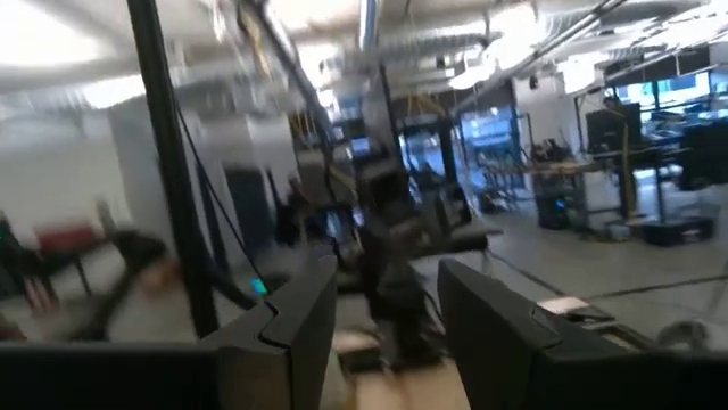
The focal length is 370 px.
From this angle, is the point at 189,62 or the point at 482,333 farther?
the point at 189,62

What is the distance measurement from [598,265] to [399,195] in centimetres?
363.9

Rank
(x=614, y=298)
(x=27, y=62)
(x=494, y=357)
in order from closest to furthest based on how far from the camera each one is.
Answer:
(x=494, y=357), (x=614, y=298), (x=27, y=62)

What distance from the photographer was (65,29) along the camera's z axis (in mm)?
3300

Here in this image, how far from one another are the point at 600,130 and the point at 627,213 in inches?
38.46

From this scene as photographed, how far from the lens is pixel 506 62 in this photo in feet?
15.721

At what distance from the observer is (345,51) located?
4.134 meters

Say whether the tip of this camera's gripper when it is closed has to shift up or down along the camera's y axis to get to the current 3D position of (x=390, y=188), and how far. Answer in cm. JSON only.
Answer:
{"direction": "up", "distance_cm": 4.2}

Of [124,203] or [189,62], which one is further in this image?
[124,203]

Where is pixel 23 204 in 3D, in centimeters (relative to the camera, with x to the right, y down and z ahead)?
(-374.0, -2.9, 404.0)

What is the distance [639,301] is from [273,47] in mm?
3750

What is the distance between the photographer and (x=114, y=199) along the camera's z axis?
4389mm

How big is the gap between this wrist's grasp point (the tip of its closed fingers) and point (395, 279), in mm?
568

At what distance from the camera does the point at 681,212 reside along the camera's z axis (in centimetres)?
376.7

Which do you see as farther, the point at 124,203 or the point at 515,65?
the point at 515,65

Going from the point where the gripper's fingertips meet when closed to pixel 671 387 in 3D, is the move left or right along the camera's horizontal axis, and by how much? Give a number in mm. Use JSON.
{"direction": "right", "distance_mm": 20}

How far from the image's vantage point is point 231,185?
4781mm

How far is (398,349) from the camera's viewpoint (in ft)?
2.218

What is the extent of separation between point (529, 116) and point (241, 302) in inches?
198.53

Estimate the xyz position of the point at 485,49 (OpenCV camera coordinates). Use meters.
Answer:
(1.559, -1.984, 4.626)

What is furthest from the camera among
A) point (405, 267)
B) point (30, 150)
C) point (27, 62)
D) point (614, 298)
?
point (30, 150)

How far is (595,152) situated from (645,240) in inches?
43.47

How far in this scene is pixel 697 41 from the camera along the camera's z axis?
13.868ft

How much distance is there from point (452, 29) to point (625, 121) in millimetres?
2154

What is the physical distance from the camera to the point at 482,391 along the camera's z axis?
0.078 meters

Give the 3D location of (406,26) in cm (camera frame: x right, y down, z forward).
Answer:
(49.5, -197.5, 402.6)

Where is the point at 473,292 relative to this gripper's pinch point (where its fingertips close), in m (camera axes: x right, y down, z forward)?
(0.014, 0.000, -0.027)
